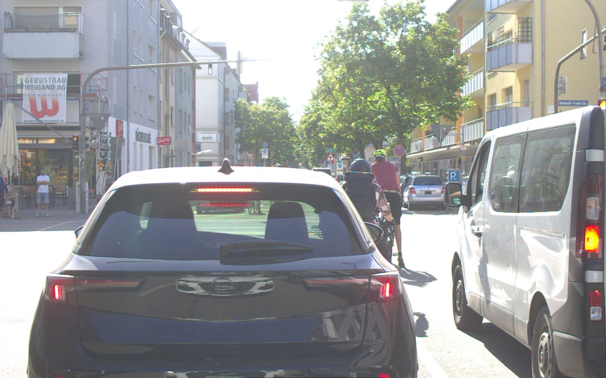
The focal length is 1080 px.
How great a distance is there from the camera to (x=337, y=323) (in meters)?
4.61

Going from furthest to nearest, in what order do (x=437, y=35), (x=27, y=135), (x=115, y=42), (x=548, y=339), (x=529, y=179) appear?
(x=437, y=35)
(x=115, y=42)
(x=27, y=135)
(x=529, y=179)
(x=548, y=339)

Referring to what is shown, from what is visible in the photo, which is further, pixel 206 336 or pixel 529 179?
pixel 529 179

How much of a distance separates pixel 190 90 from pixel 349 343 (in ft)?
239

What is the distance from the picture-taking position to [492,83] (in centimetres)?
5980

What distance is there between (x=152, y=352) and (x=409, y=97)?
5135 centimetres

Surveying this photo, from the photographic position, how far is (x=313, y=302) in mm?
4583

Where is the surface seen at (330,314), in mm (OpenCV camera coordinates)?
(123, 538, 4523)

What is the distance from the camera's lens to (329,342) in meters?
4.57

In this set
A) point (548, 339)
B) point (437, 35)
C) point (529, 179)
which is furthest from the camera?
point (437, 35)

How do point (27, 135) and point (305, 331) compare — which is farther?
point (27, 135)

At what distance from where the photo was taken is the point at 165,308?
450cm

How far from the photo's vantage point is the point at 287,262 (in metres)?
4.64

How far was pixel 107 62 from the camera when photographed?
1844 inches

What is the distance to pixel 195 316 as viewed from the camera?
4507 mm

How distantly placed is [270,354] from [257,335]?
12 centimetres

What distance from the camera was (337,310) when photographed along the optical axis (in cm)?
454

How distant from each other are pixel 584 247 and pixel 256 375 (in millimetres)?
2597

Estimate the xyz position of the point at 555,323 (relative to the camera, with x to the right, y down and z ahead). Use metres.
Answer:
(1.62, 0.88, 6.88)

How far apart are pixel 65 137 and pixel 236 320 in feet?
143

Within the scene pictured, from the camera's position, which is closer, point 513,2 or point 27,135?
point 27,135

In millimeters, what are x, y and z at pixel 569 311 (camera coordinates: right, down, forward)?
(1642, 770, 6616)

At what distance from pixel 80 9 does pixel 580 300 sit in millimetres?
43025
